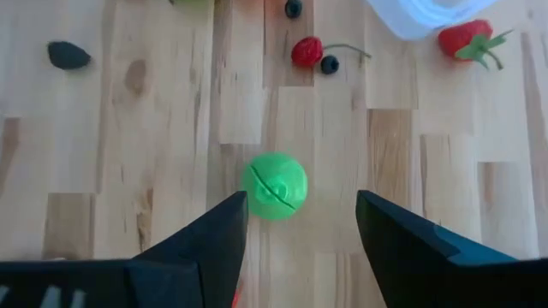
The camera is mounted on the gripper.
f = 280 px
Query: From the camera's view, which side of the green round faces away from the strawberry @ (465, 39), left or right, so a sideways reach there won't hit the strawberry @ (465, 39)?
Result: left
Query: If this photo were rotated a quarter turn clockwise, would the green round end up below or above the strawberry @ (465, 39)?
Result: above
